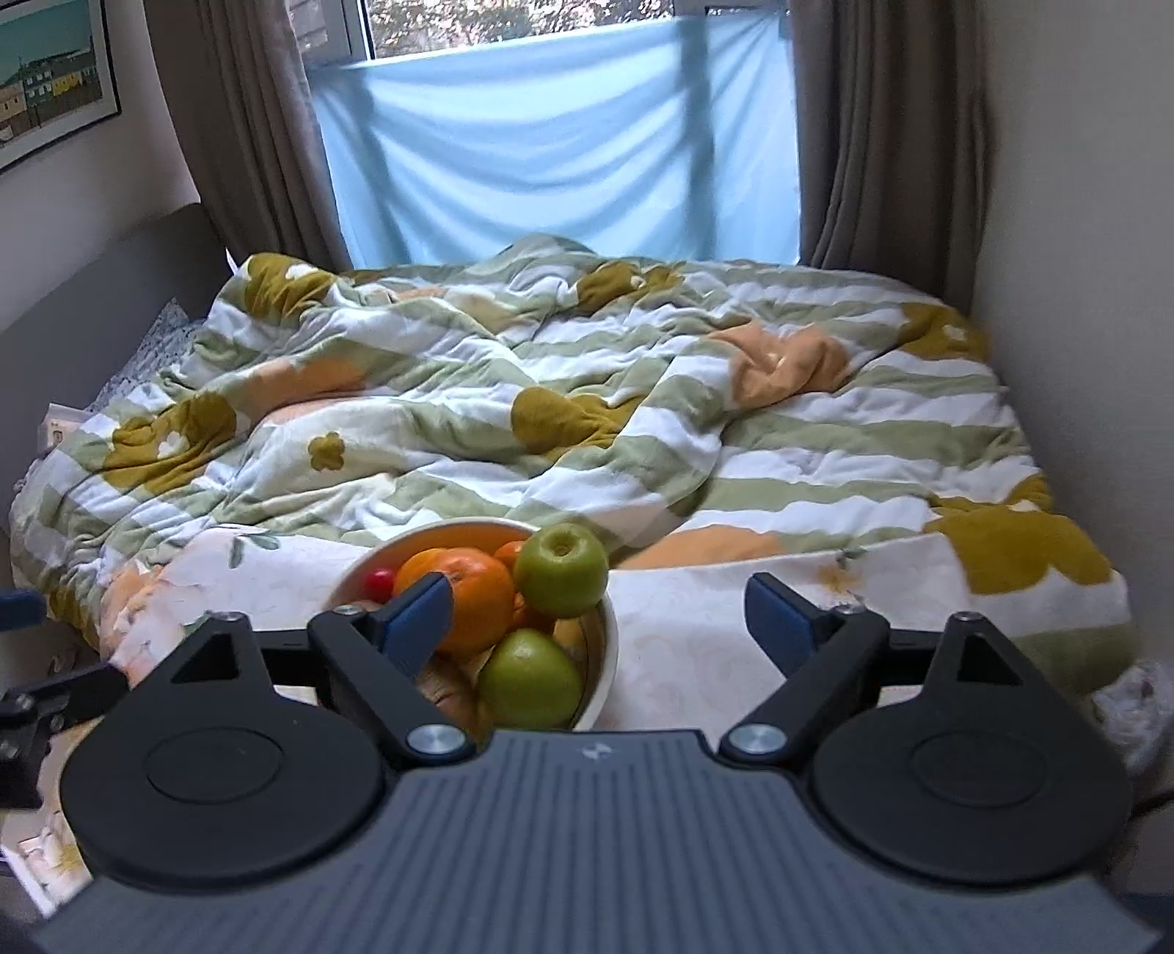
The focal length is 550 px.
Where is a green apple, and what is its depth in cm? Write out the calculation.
Pixel: (560, 568)
Edge pixels: (526, 600), (598, 541)
Size in the image = √((598 − 526)² + (600 − 541)²) = 93 px
True size ≈ 4.9 cm
Distance = focal length × true size ÷ size in the image = 550 × 4.9 ÷ 93 = 29.0 cm
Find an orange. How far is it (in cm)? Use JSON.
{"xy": [483, 584], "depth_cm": 26.0}
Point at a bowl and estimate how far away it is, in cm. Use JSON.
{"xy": [486, 534], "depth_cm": 35.6}
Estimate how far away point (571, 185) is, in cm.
131.6
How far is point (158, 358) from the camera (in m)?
1.020
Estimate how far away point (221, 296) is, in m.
0.985
